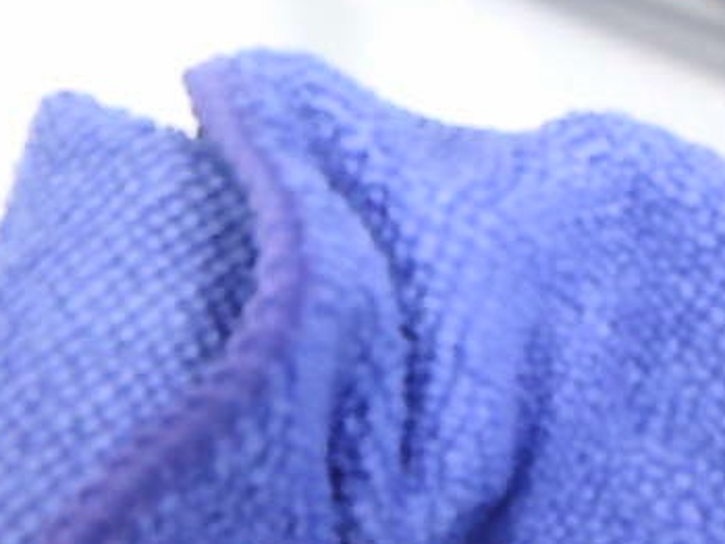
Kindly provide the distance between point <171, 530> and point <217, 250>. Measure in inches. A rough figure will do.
1 in
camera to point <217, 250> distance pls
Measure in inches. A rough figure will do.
3 in
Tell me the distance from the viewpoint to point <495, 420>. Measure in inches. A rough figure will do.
3 in
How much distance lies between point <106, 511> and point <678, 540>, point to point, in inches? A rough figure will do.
2 in
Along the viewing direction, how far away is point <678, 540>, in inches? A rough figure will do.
3 in
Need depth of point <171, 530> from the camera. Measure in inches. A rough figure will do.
3 in
